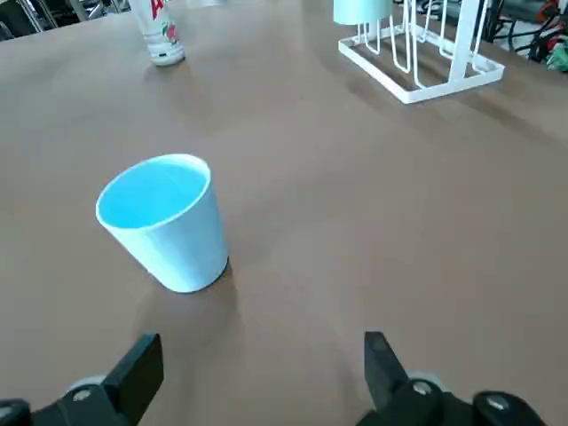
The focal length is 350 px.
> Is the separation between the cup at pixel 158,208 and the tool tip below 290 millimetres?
yep
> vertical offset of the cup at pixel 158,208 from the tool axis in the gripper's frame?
up by 46 millimetres
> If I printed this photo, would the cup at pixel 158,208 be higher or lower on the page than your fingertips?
higher
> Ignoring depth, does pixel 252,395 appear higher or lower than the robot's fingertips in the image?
lower
